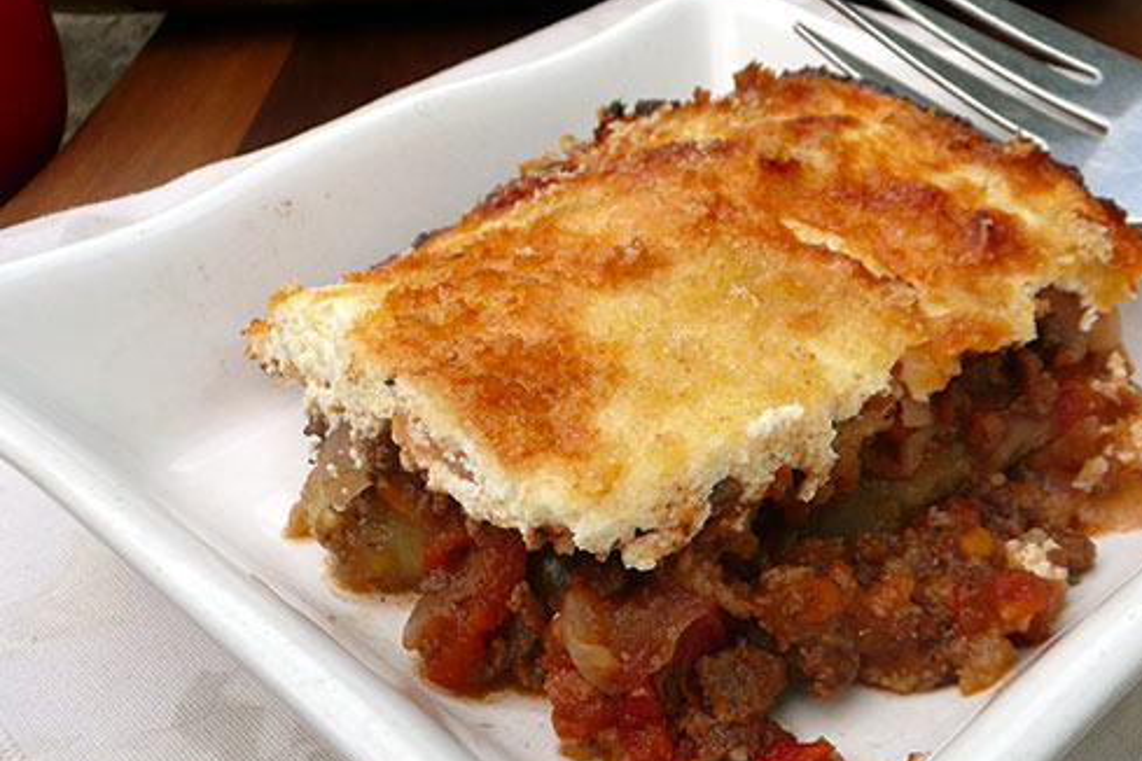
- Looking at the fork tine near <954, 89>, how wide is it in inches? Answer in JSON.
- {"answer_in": 0.2}
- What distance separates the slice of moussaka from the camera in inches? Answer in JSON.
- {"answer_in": 9.4}
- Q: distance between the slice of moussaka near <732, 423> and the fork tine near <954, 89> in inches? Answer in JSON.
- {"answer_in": 3.5}
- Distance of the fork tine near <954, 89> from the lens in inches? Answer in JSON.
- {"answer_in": 12.2}
